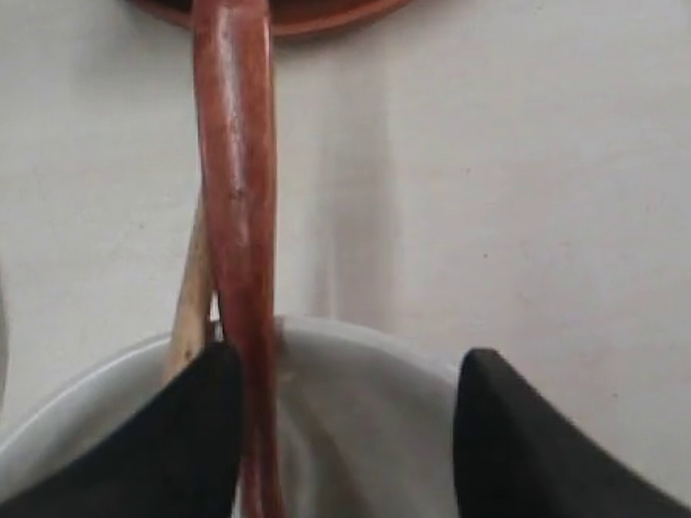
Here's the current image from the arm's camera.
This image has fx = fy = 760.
Q: Say whether the spot at pixel [11, 13] sits closer to the lens than the spot at pixel [136, 511] does. True or false?
A: false
Q: Which is closer to where the photo was taken from, the spot at pixel [149, 463] or the spot at pixel [459, 155]? Reply in plain English.
A: The closer one is the spot at pixel [149, 463].
Q: Depth of the spot at pixel [677, 415] from the viewer? No need to be exact. Reply in plain English.
A: Maybe 19 cm.
Q: Estimate the camera's range to the spot at pixel [159, 44]. No need to be exact. Reply in plain English.
A: The depth is 23 cm.
